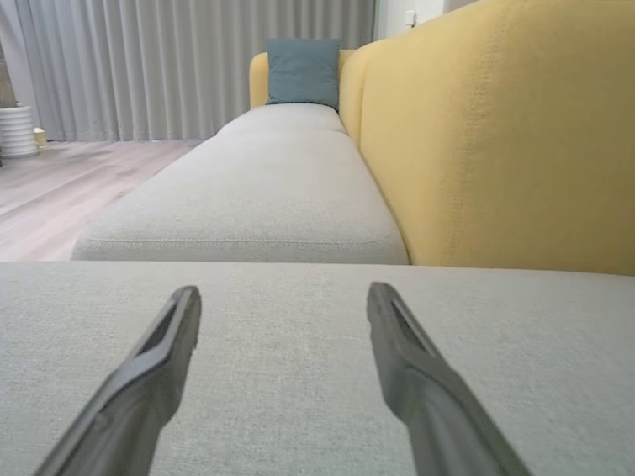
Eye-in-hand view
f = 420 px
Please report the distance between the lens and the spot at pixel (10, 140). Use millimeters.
2898 mm
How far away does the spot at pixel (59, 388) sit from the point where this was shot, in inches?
10.0 in
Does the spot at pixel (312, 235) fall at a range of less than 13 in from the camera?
no
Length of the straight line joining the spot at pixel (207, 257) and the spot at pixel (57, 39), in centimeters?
386.3 cm
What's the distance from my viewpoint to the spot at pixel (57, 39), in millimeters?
3414 mm
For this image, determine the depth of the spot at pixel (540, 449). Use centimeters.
23.1 cm
